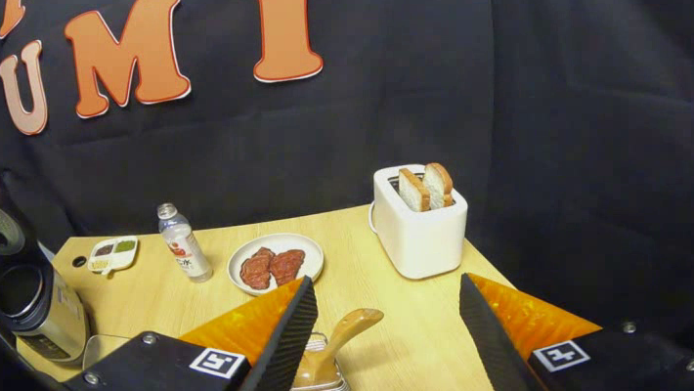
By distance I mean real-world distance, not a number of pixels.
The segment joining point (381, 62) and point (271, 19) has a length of 28.7 cm.
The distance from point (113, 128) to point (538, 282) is 123.0 cm.
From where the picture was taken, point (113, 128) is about 61.8 cm away.
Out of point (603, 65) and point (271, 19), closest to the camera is point (603, 65).
